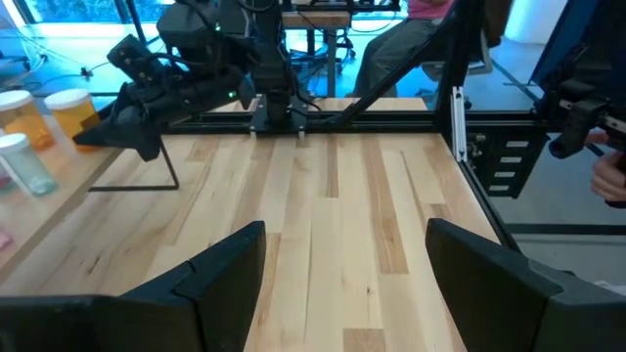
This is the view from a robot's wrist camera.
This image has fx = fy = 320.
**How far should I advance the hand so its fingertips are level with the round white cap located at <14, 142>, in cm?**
19.4

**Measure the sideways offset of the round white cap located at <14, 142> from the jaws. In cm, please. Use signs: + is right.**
-29.8

